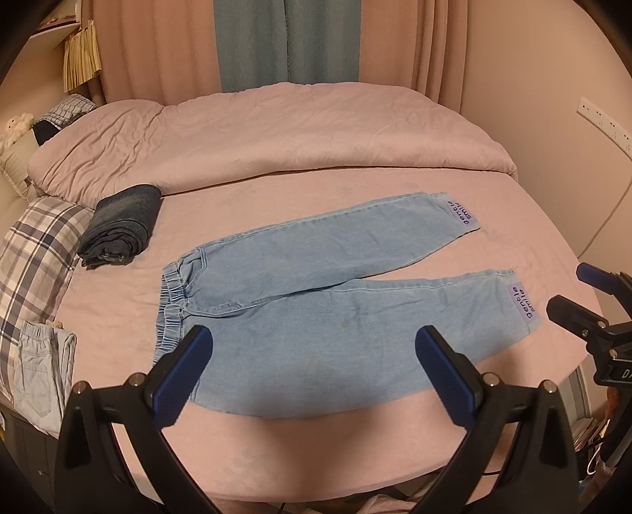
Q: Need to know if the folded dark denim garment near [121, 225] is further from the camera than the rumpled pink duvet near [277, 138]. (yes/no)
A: no
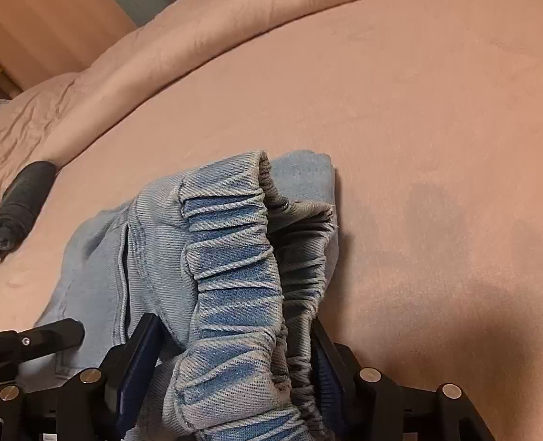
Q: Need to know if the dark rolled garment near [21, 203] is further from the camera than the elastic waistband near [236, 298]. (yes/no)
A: yes
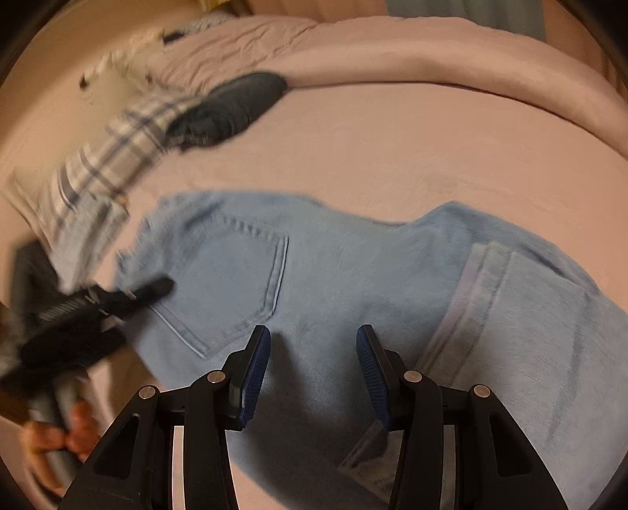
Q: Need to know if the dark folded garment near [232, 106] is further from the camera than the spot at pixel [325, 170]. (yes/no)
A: yes
